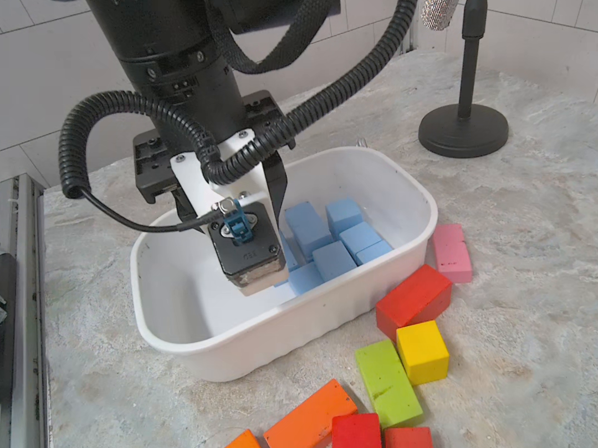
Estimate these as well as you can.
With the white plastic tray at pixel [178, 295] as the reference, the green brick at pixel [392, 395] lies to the right in the picture.
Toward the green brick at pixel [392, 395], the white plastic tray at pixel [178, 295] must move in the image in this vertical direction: down.
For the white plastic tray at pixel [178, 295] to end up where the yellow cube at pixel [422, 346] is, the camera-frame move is 21.0 centimetres to the right, 2.7 centimetres down and 7.9 centimetres back.
